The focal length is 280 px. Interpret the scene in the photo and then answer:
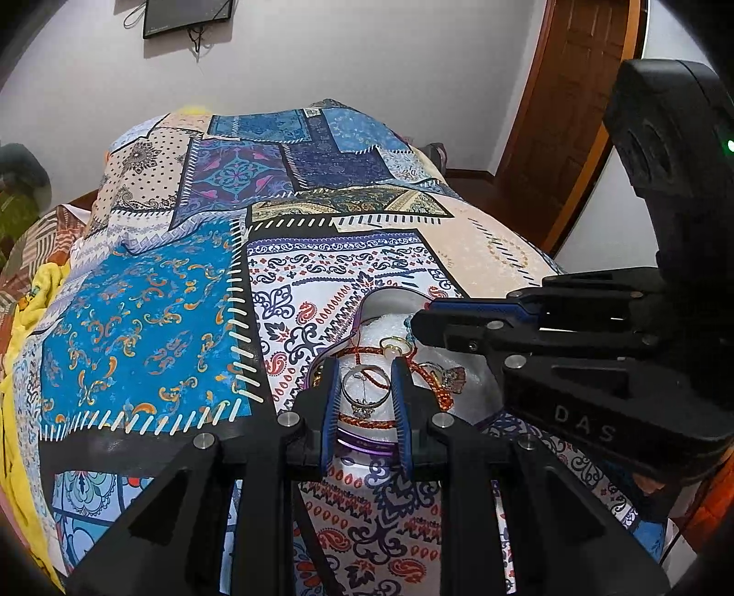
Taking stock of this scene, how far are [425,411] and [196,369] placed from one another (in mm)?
141

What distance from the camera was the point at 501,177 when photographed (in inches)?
74.35

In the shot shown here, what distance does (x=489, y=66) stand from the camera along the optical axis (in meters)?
1.26

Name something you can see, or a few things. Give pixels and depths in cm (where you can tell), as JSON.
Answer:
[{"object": "wooden door", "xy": [573, 114], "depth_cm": 112.7}, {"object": "gold ring", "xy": [394, 344]}, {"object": "patchwork bedspread", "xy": [152, 312], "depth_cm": 16.9}, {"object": "silver ring", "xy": [364, 388]}, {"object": "metal charm", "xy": [452, 378], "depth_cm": 13.9}, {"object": "yellow cloth", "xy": [41, 284]}]

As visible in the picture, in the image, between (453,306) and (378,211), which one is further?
(378,211)

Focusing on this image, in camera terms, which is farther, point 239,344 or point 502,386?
point 239,344

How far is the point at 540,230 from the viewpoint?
1564 mm

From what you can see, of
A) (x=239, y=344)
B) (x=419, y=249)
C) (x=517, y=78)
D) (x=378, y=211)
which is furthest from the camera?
(x=517, y=78)

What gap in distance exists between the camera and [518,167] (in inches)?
67.06

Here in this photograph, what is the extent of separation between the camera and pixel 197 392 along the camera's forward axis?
0.452ft

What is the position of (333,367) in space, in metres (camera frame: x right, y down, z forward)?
(-0.014, 0.029, 0.110)

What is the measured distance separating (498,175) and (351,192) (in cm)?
205.8

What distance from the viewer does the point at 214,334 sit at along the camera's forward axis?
166 mm

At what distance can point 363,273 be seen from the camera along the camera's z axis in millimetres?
229

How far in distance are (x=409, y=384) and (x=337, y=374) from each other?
2.9 cm

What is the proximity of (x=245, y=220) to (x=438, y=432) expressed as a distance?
0.852 ft

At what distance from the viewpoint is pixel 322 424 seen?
78 mm

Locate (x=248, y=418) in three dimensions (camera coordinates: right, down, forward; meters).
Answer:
(-0.064, 0.067, 0.133)
